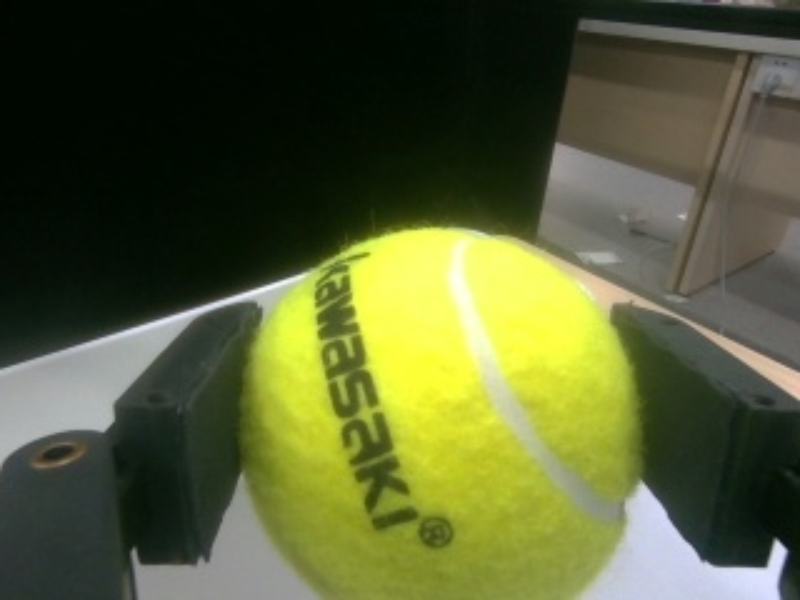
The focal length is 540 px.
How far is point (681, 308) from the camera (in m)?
1.675
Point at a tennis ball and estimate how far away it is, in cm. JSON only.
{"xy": [441, 411], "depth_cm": 6.8}
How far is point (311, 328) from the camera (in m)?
0.077
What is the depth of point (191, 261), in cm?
105.2
